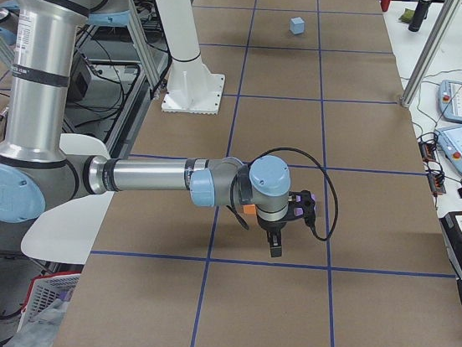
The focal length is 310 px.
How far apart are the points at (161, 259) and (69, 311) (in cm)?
29.7
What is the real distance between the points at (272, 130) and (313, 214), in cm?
71.5
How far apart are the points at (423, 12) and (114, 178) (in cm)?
204.9
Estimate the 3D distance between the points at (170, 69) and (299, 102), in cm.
59.6
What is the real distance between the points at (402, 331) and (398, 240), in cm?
28.7
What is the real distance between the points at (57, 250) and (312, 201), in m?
1.345
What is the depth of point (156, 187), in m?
0.727
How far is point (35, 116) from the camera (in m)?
0.563
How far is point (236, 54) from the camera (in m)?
1.660
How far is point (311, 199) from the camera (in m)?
0.705
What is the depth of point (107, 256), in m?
1.026
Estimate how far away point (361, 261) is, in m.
1.015
